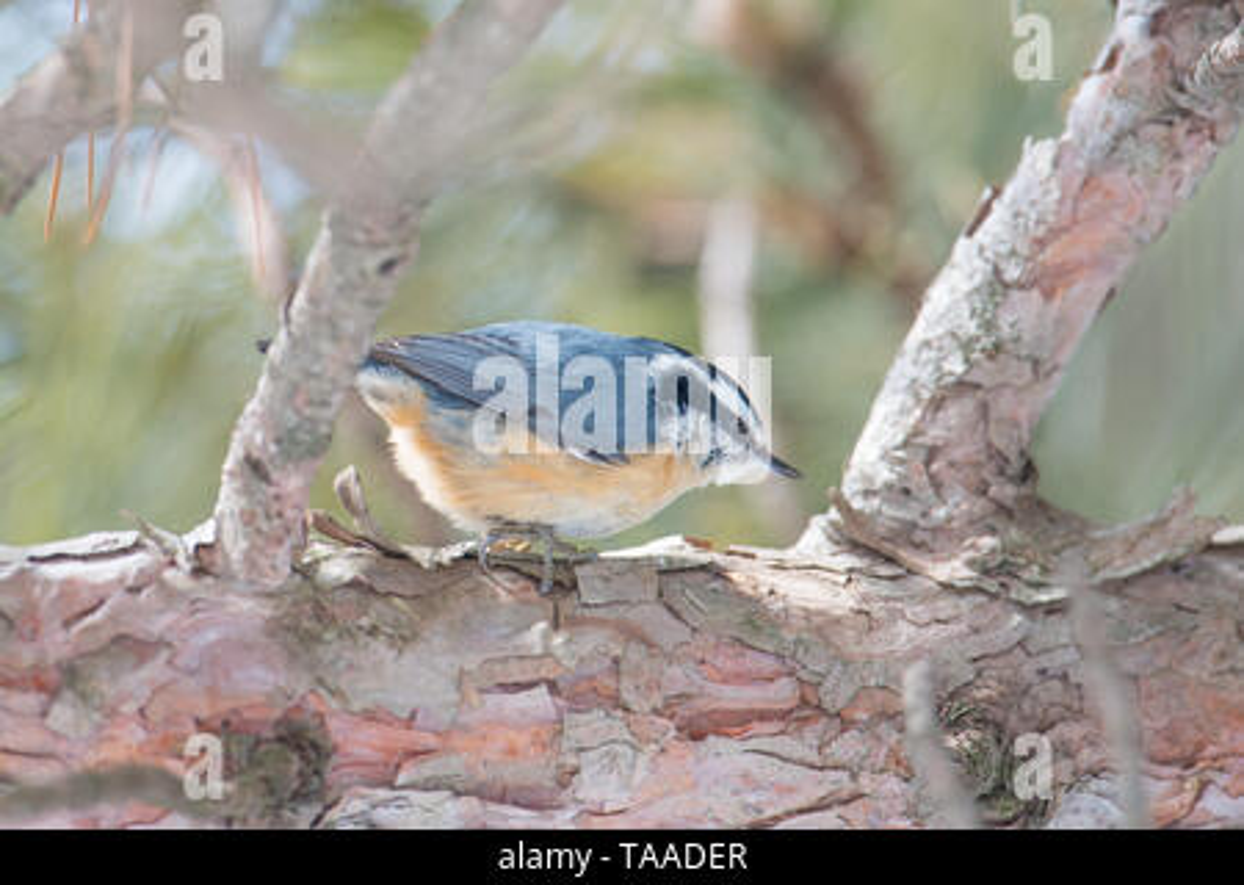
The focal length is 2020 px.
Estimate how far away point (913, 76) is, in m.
0.546
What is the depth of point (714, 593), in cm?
40.6
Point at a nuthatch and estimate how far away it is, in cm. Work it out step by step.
Pixel: (557, 427)
Edge pixels: (369, 405), (794, 471)
Span in pixels = √((794 − 369)² + (471 − 405)²) = 430 px
Actual span ≈ 9.7 cm
Distance from the camera = focal length × actual span ÷ span in pixels = 2020 × 9.7 ÷ 430 = 45.6 cm
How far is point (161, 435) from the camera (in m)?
0.469
